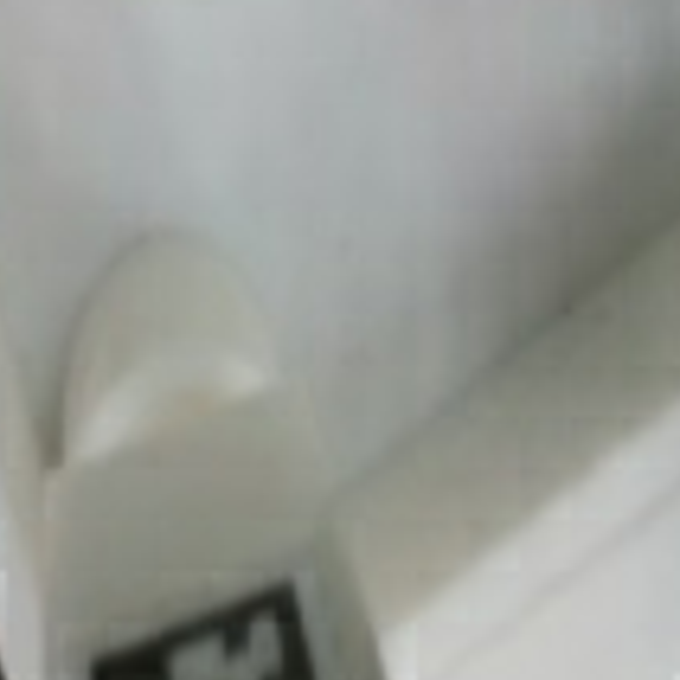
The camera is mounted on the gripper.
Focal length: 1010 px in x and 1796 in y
How far off is pixel (253, 189) from whoever took this picture?
a) 0.311 meters
b) 0.037 meters
c) 0.075 meters
d) 0.153 meters
d)

i need the depth for pixel (593, 400)
a) 0.153 meters
b) 0.066 meters
c) 0.101 meters
a)

Find the depth of pixel (214, 35).
a) 0.083 meters
b) 0.147 meters
b)

